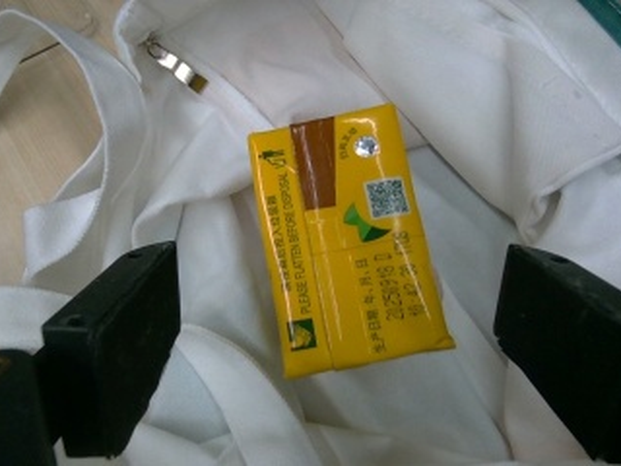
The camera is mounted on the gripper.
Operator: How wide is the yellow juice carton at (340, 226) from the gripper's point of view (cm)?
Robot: Approx. 3.8 cm.
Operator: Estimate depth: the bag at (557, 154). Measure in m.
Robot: Approx. 0.163 m.
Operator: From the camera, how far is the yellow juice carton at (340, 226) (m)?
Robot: Approx. 0.103 m.
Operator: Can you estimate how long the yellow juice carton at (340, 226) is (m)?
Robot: Approx. 0.062 m.
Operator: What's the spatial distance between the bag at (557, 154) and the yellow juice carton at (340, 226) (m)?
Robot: Approx. 0.113 m.
